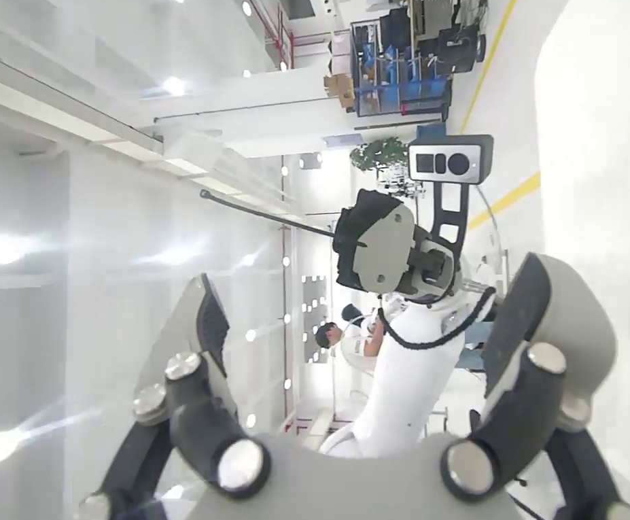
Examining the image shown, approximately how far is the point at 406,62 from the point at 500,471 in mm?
5245

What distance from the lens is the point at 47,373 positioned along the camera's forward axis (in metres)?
4.062

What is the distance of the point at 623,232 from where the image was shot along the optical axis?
270 mm

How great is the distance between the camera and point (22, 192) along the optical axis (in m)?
3.989

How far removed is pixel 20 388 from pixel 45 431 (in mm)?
591

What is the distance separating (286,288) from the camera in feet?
27.130

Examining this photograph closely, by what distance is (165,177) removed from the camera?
18.128ft

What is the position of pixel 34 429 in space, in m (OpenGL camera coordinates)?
(-3.033, -1.862, -3.930)

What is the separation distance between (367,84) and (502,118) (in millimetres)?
2734

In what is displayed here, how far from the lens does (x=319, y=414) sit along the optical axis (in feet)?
26.481

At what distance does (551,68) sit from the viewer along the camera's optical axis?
0.409m

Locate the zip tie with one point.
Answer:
[300,225]

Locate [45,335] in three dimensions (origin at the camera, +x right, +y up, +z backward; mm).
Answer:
(-3045, -863, -4073)

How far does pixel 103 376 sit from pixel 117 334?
0.533 meters

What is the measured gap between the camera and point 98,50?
14.177ft

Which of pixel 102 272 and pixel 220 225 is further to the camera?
pixel 220 225

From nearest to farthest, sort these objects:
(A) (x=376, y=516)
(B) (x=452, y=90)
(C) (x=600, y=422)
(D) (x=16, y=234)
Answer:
1. (A) (x=376, y=516)
2. (C) (x=600, y=422)
3. (D) (x=16, y=234)
4. (B) (x=452, y=90)

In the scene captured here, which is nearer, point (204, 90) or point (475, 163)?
point (475, 163)
